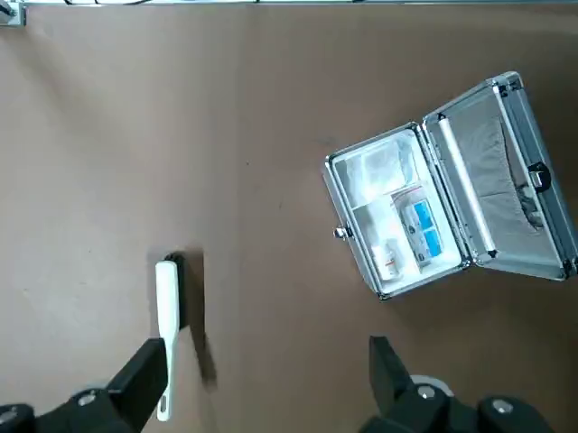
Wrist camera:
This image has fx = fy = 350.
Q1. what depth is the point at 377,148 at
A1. roughly 0.560 meters

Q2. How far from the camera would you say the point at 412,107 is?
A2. roughly 0.664 meters

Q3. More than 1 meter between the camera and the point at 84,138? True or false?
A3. false

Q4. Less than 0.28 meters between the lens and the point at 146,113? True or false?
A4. false

